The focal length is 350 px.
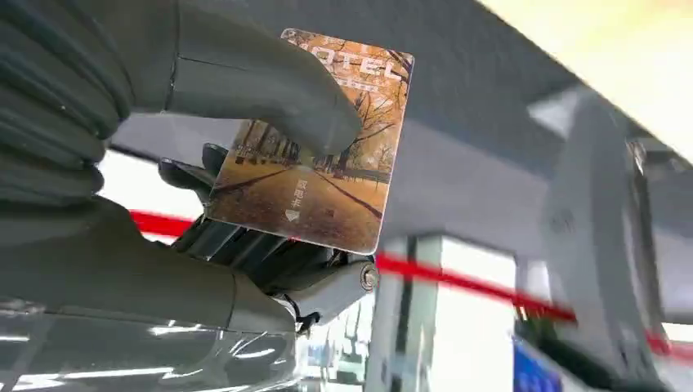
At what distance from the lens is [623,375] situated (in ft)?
3.30

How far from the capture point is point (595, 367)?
1026mm

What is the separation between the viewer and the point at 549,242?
133.8 centimetres

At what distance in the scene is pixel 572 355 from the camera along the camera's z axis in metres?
1.08

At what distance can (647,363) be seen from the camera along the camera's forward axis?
1068 mm
